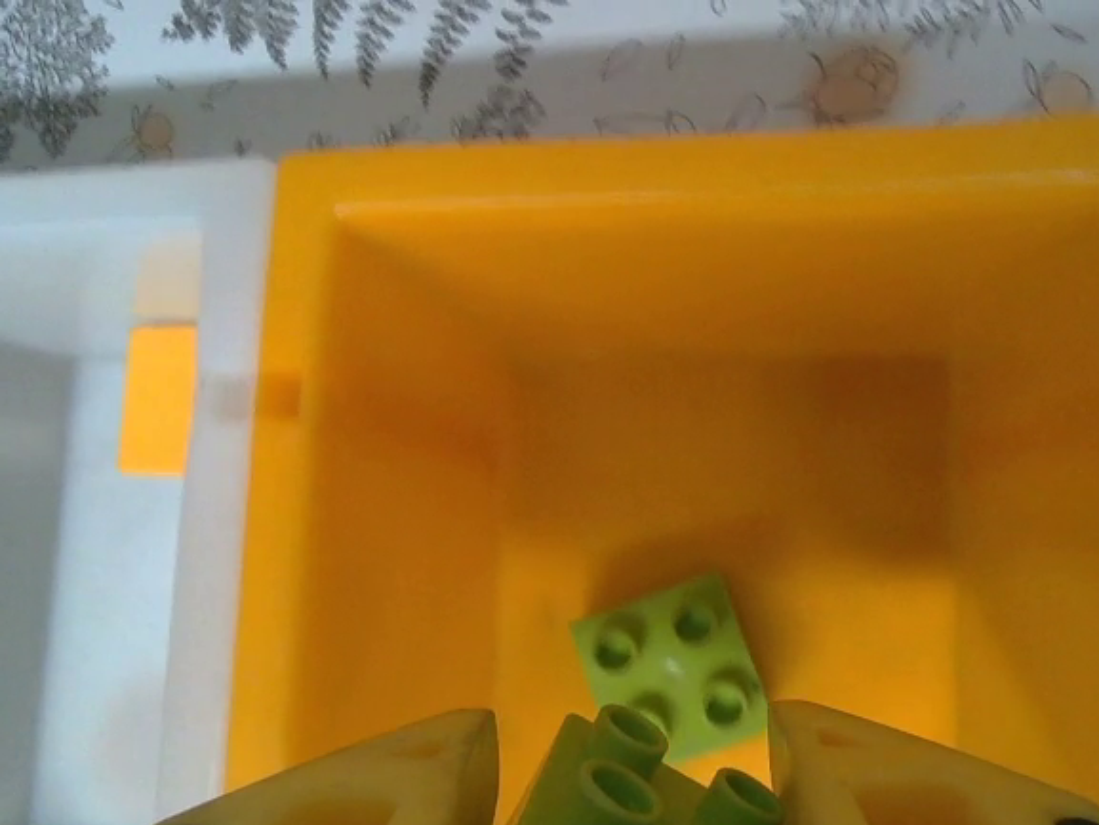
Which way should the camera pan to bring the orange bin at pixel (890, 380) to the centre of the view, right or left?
Right
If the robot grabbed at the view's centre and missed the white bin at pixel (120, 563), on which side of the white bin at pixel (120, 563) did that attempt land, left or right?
Right
